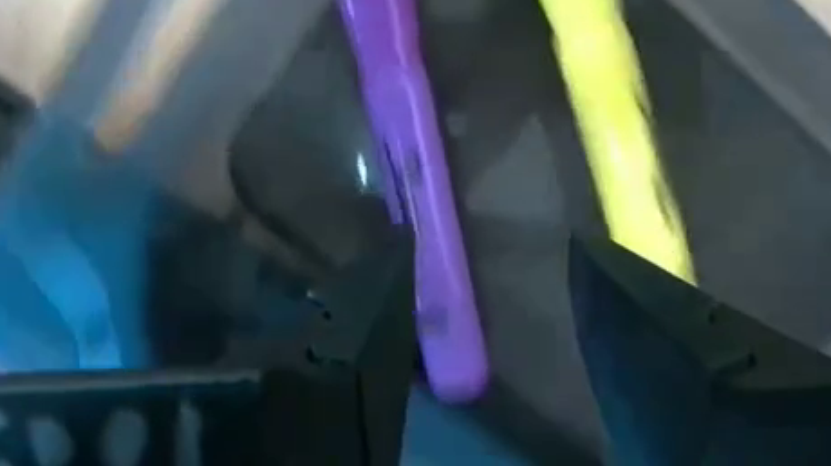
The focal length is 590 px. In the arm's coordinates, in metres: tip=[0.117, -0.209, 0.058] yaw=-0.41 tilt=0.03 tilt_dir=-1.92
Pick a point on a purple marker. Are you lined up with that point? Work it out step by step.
Purple marker: at (394, 145)
Where the gripper would land: (484, 150)
Offset right in the picture ≈ -0.023 m
Offset up in the picture ≈ 0.004 m
Picture right, in the arm's axes = (cos(yaw), sin(yaw)) = (cos(-0.41), sin(-0.41)) = (0.917, -0.399)
Picture up, in the arm's axes = (-sin(yaw), cos(yaw)) = (0.399, 0.917)
Move = offset right × picture right + offset up × picture up = -0.023 × (0.917, -0.399) + 0.004 × (0.399, 0.917) = (-0.019, 0.013) m
Target = tip + move = (0.117, -0.209) + (-0.019, 0.013) = (0.098, -0.196) m
Length of the move = √((-0.019)² + 0.013²) = 0.023 m
Lined up (within 0.02 m)? 0.023 ≥ 0.02, so no
